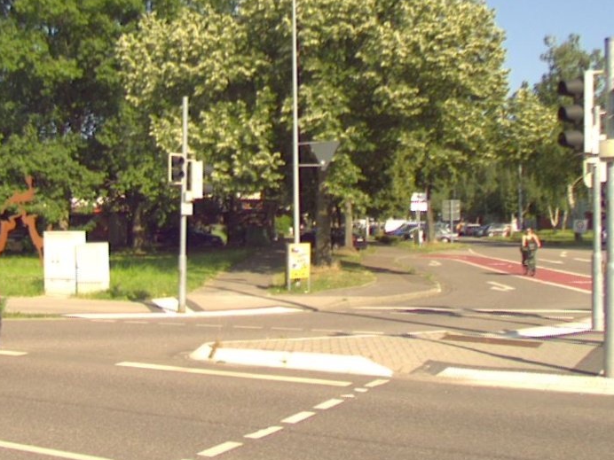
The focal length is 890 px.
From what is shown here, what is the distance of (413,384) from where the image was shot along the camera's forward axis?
9.52 meters

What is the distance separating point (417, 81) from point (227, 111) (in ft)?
24.6

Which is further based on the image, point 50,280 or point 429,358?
point 429,358

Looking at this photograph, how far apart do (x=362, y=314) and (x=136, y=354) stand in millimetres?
8297

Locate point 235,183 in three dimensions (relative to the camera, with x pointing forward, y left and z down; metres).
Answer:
(25.81, 2.10, -1.30)

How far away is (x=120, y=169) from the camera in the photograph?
53.8 metres

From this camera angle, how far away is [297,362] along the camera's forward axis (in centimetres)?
1045

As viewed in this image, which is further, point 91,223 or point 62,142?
point 91,223

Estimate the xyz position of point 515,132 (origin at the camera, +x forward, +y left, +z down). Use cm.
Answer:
(3011, -636, -301)

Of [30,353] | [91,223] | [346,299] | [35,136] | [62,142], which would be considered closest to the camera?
[30,353]

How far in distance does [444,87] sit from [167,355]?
17336mm

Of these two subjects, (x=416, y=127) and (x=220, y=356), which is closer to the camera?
(x=220, y=356)

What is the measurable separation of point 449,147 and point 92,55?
19212mm

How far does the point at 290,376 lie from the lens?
32.2 feet

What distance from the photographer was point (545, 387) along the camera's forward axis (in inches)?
373

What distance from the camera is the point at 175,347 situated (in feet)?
39.5

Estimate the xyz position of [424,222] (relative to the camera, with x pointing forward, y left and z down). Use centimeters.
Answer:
(7418, -893, -58)

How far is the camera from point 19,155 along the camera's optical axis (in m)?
42.7

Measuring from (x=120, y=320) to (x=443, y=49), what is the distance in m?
13.7

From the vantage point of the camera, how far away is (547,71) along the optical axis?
7743cm

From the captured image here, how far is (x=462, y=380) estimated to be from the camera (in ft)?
32.3

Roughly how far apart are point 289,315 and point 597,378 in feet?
31.5

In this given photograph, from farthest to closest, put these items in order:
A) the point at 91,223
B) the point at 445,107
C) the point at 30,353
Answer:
the point at 91,223 → the point at 445,107 → the point at 30,353
